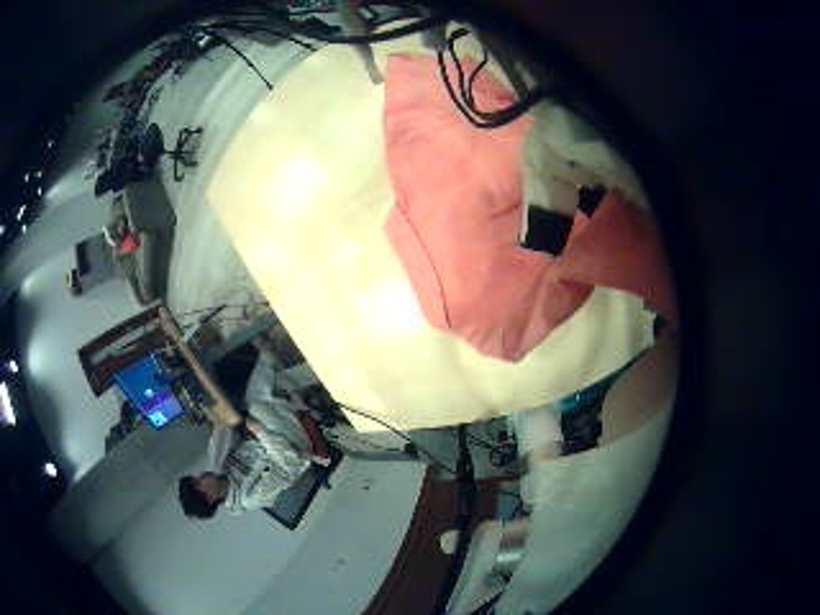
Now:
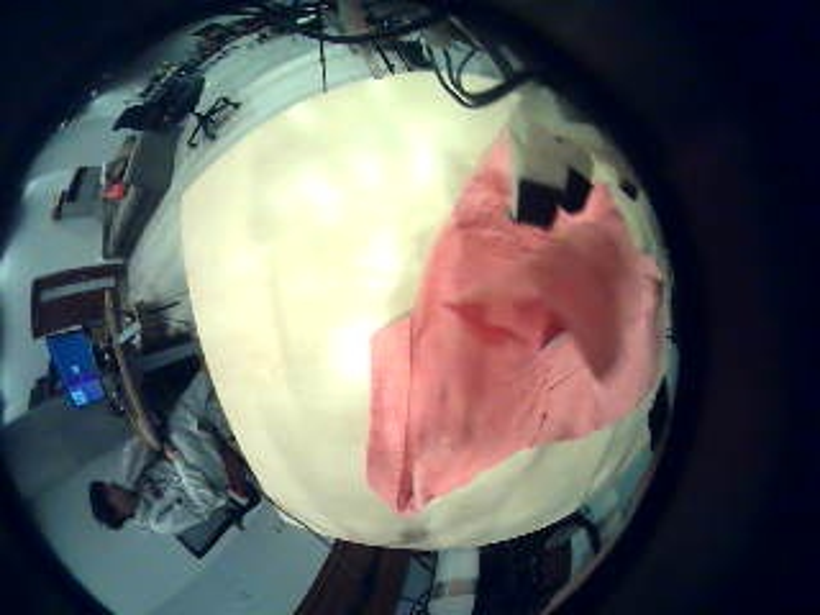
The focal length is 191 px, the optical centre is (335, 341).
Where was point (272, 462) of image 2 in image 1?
[331, 348]
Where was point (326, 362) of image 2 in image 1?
[339, 227]
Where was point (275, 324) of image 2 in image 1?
[301, 223]
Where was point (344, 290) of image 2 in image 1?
[332, 180]
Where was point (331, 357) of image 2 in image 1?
[340, 221]
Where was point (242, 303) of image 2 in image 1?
[277, 225]
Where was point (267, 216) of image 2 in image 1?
[275, 169]
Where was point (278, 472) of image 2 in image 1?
[338, 358]
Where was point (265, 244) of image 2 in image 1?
[280, 184]
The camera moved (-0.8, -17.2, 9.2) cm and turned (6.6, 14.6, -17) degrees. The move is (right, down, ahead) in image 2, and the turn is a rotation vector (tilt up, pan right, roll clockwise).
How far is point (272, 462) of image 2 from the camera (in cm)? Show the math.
Match in image 1: (331, 348)
Lens distortion: too large to triangulate
Depth by eye ≈ 29.4 cm
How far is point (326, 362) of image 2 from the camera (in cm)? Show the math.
Match in image 1: (339, 227)
Lens distortion: too large to triangulate
Depth by eye ≈ 20.2 cm
